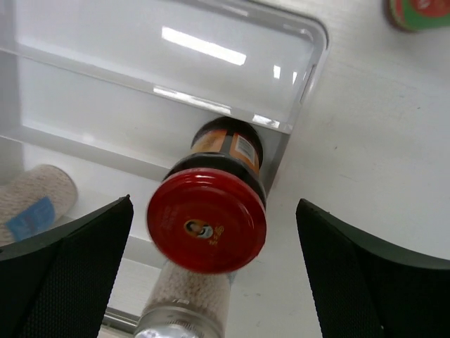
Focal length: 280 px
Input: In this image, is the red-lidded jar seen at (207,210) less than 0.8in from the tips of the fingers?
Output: Yes
